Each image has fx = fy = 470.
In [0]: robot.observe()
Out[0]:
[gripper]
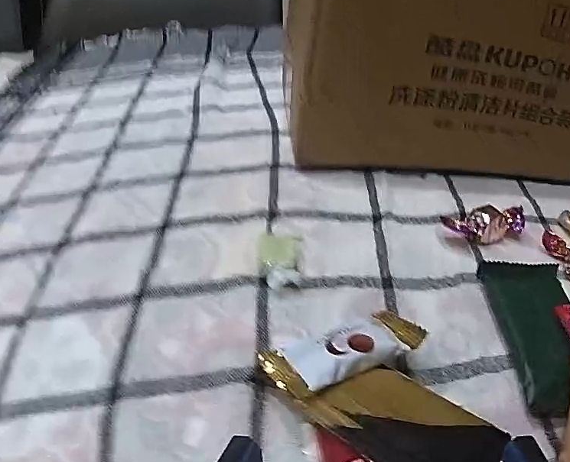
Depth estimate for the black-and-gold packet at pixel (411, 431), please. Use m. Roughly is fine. 0.13 meters
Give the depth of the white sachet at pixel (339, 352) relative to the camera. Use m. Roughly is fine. 0.15 meters
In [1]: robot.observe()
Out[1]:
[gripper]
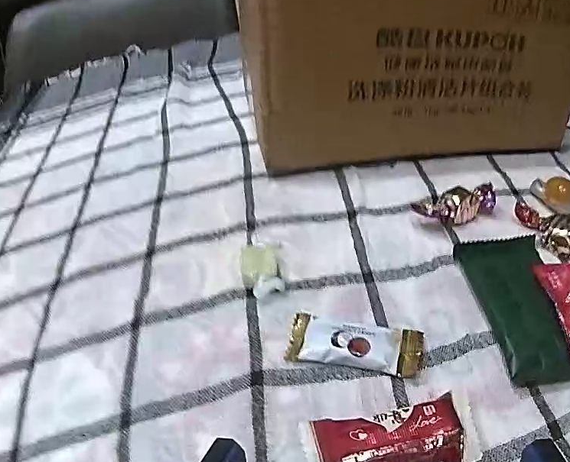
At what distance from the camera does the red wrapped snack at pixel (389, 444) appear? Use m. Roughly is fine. 0.15 meters
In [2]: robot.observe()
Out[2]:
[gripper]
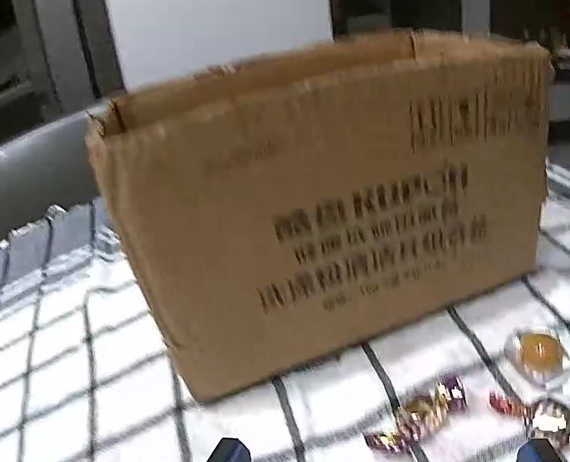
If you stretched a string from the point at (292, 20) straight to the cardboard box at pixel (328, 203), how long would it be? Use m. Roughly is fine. 1.21 meters
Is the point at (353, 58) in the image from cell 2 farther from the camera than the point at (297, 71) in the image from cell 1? yes
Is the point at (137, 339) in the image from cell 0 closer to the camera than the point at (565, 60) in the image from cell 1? yes
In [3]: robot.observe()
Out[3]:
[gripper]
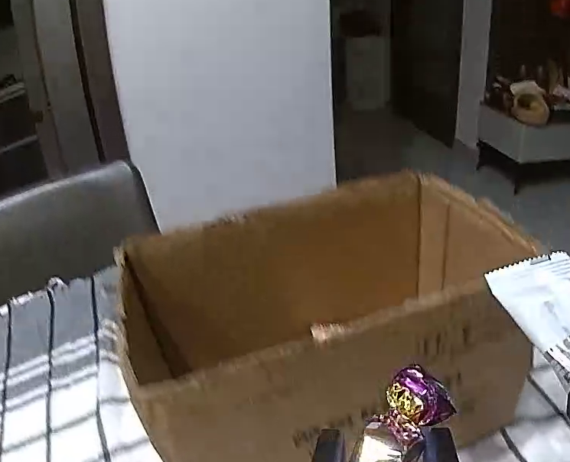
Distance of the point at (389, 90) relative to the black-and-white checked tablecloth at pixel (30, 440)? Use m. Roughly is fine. 3.53 meters
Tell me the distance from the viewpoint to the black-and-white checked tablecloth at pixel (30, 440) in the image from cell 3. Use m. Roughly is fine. 0.36 meters
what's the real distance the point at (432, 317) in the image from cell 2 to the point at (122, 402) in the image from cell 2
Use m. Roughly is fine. 0.20 meters
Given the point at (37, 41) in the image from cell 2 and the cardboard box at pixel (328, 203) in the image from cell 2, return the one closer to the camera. the cardboard box at pixel (328, 203) in the image from cell 2
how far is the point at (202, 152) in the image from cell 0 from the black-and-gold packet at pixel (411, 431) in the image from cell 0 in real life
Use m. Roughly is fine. 0.25 meters
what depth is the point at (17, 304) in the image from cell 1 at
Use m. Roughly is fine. 0.25 meters
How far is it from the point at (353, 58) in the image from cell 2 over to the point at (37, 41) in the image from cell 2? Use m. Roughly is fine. 1.41 meters
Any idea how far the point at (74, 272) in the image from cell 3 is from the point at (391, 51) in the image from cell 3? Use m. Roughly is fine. 3.25 meters
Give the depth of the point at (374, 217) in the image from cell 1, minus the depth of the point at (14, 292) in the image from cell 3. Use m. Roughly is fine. -0.31 meters
